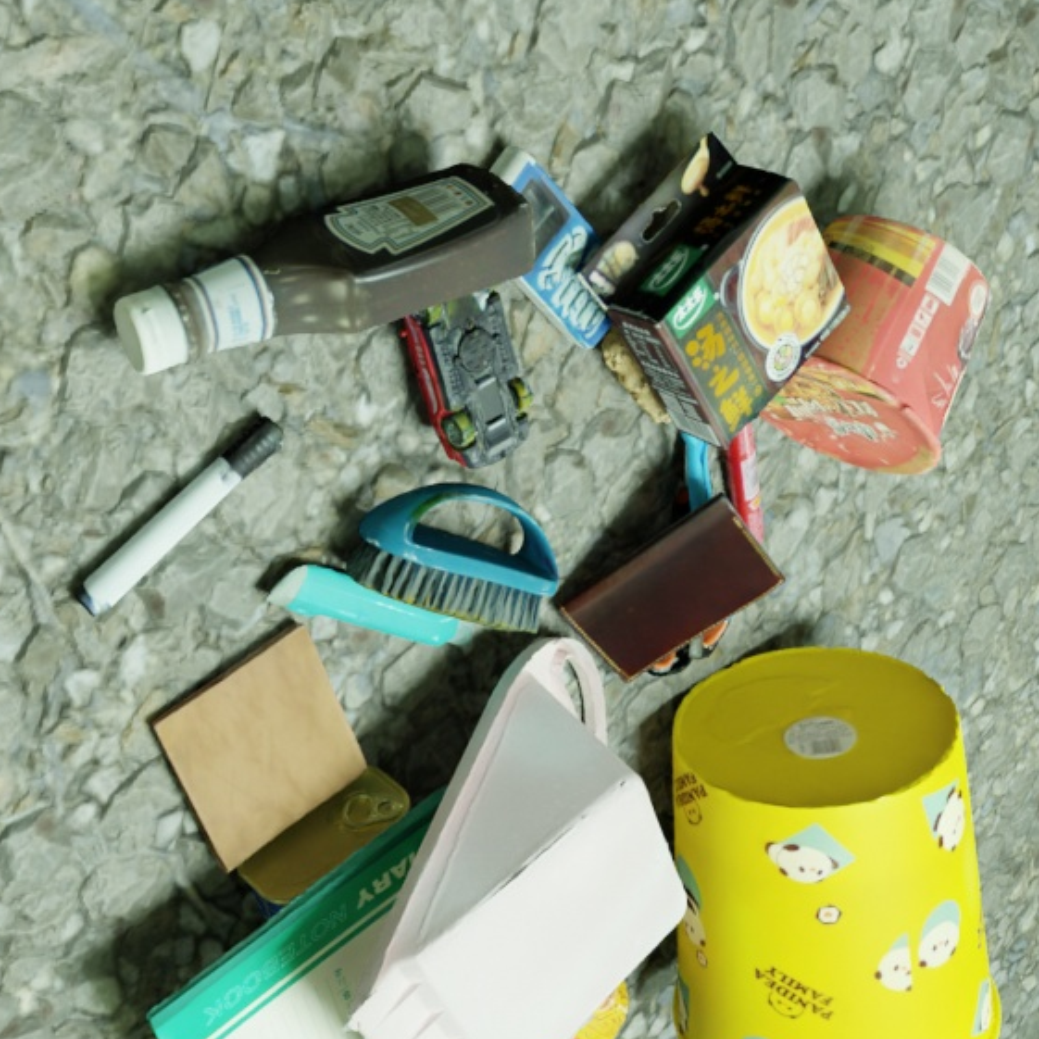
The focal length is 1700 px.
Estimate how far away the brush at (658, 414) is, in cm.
101.6
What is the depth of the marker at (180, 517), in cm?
82.7
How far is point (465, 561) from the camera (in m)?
0.902
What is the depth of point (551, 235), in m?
0.887
